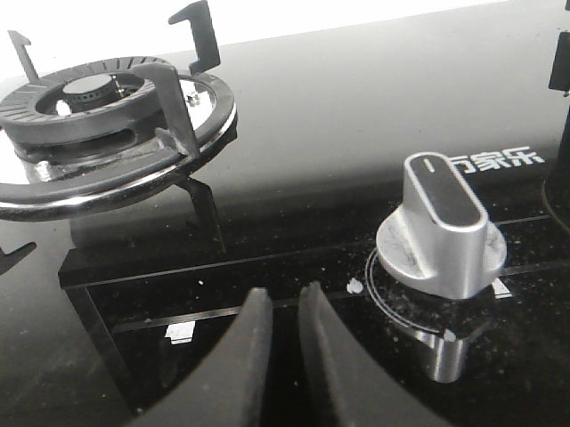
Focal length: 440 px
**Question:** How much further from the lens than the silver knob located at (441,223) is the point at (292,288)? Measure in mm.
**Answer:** 43 mm

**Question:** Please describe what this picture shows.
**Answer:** The picture shows a close view of a dark, glossy gas stove with a burner on the left and a control knob on the right, with the dark tips of a gripper at the bottom edge.

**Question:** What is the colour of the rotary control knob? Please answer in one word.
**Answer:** Silver

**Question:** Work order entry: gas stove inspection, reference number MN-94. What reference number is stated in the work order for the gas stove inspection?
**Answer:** The reference number is MN-94.

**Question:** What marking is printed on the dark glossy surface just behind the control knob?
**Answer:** White Chinese characters are printed on the surface.

